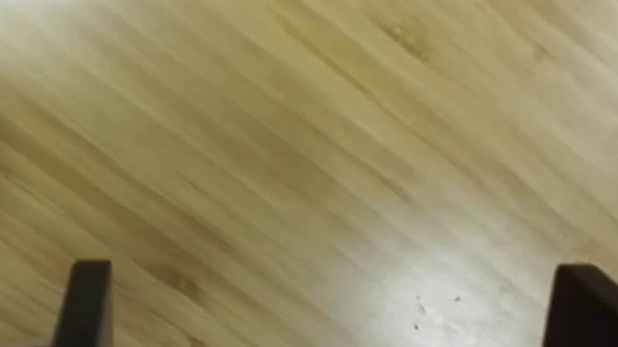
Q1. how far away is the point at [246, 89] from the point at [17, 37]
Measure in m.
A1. 0.060 m

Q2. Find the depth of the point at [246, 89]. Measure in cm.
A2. 21.3 cm

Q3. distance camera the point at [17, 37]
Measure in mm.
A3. 195 mm

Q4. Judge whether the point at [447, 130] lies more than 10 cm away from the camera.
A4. Yes

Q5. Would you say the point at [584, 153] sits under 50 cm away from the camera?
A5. Yes

